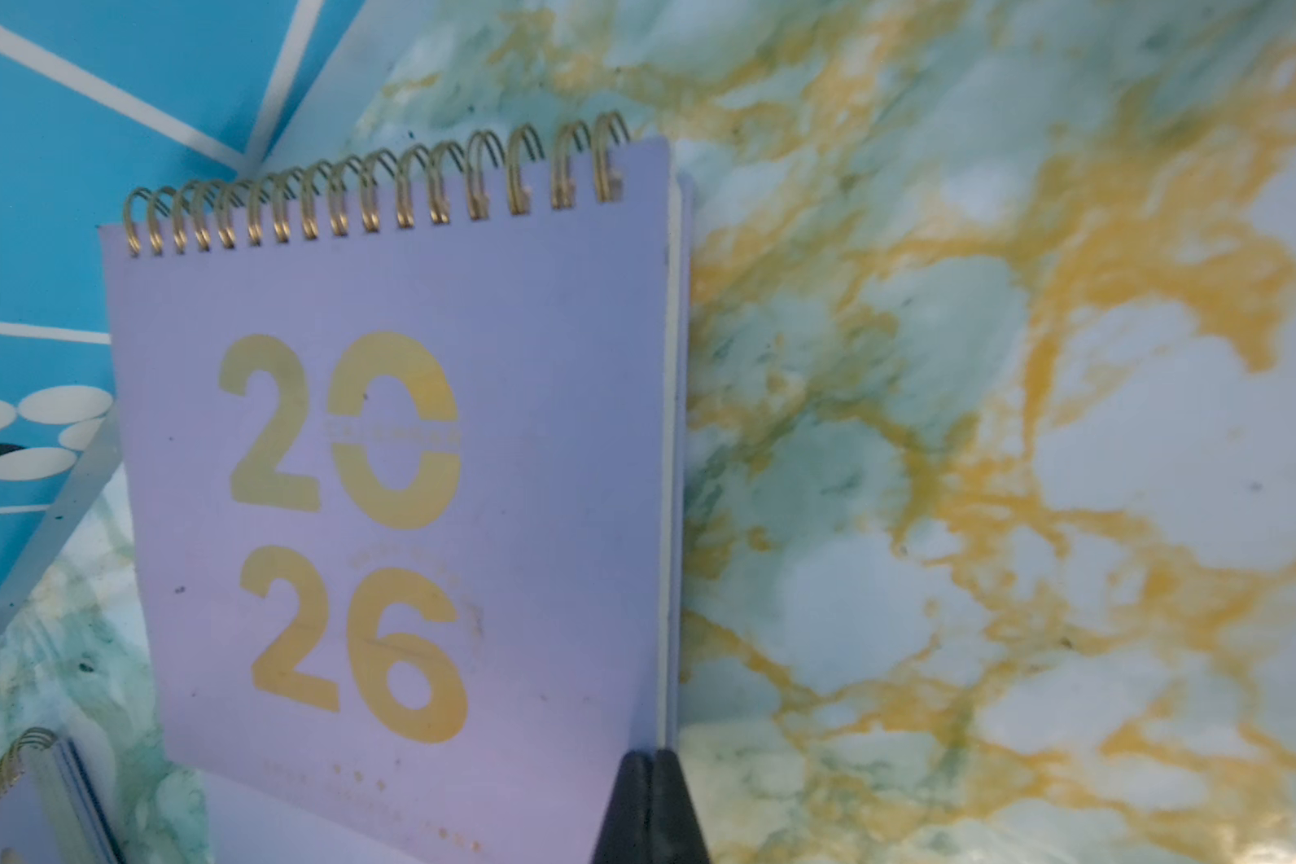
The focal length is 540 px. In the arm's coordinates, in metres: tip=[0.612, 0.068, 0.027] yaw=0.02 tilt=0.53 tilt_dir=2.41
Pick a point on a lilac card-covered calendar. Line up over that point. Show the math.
Lilac card-covered calendar: pixel (403, 395)
Spot straight below the gripper: (635, 782)
Gap right in the image: about -0.045 m
Gap up in the image: about 0.063 m
Image right, in the arm's axes = (cos(yaw), sin(yaw)) = (cos(0.02), sin(0.02)) = (1.000, 0.020)
Image up, in the arm's axes = (-sin(yaw), cos(yaw)) = (-0.020, 1.000)
Move = gap right * image right + gap up * image up = -0.045 * (1.000, 0.020) + 0.063 * (-0.020, 1.000) = (-0.046, 0.062) m
New position = tip + move = (0.612, 0.068) + (-0.046, 0.062) = (0.566, 0.130) m
Distance to move = sqrt((-0.046)^2 + 0.062^2) = 0.077 m
Lined up before the move (within 0.02 m)? 0.077 >= 0.02, so no
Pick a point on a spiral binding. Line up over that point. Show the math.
Spiral binding: pixel (40, 738)
Spot straight below the gripper: (635, 782)
Gap right in the image: about -0.260 m
Gap up in the image: about -0.061 m, ignoring height (the point only appears above the landing spot because of the viewpoint)
Image right, in the arm's axes = (cos(yaw), sin(yaw)) = (cos(0.02), sin(0.02)) = (1.000, 0.020)
Image up, in the arm's axes = (-sin(yaw), cos(yaw)) = (-0.020, 1.000)
Move = gap right * image right + gap up * image up = -0.260 * (1.000, 0.020) + (-0.061) * (-0.020, 1.000) = (-0.259, -0.066) m
New position = tip + move = (0.612, 0.068) + (-0.259, -0.066) = (0.353, 0.002) m
Distance to move = sqrt((-0.259)^2 + (-0.066)^2) = 0.267 m
Lined up before the move (within 0.02 m)? 0.267 >= 0.02, so no
